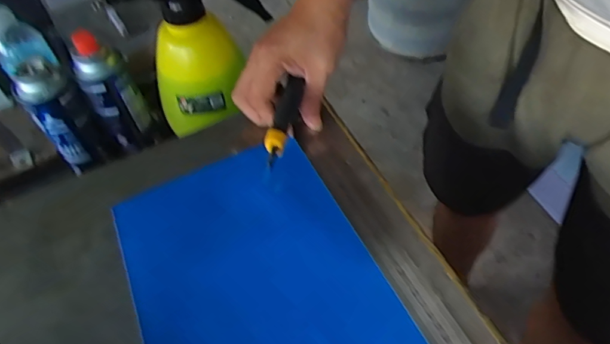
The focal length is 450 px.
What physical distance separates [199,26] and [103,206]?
248 millimetres

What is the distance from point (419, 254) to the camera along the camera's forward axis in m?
0.370

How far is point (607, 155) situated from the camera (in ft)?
1.519

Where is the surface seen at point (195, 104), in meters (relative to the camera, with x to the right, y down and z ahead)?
(-0.142, -0.086, 0.589)

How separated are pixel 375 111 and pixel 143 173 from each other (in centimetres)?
108.4

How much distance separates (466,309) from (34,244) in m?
0.365

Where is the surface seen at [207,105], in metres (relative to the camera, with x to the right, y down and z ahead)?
(-0.127, -0.086, 0.593)

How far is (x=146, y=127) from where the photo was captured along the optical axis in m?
0.654

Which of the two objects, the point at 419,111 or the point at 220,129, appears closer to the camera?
the point at 220,129

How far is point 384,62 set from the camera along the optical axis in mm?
1683

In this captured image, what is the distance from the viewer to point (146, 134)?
66.6 cm

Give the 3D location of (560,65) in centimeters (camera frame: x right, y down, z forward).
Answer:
(24.7, -10.3, 43.0)

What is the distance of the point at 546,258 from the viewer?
1.161 m

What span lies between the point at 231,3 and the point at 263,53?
18.0cm

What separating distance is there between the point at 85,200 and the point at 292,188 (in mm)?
194

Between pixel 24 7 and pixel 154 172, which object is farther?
pixel 24 7

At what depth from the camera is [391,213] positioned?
0.398m

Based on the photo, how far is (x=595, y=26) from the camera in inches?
15.12

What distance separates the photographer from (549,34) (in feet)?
1.390

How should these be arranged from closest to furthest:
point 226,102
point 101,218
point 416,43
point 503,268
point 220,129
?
1. point 101,218
2. point 220,129
3. point 226,102
4. point 503,268
5. point 416,43

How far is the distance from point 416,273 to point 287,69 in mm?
221

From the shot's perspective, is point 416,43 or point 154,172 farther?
point 416,43

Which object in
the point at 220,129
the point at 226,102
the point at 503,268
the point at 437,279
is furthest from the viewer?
the point at 503,268
